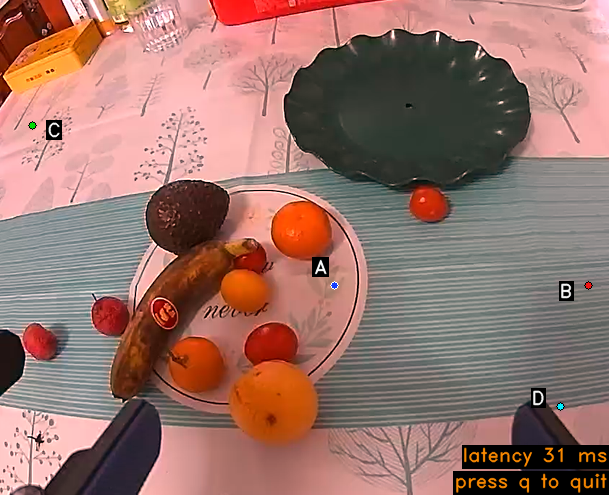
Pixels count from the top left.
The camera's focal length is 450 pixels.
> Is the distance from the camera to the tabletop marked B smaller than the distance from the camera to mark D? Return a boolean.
False
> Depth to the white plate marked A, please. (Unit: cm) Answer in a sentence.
It's about 33.5 cm away.
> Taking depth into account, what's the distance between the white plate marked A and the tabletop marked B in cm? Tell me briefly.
Best guess: 20.1 cm.
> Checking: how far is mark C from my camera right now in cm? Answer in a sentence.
It's about 58.3 cm away.
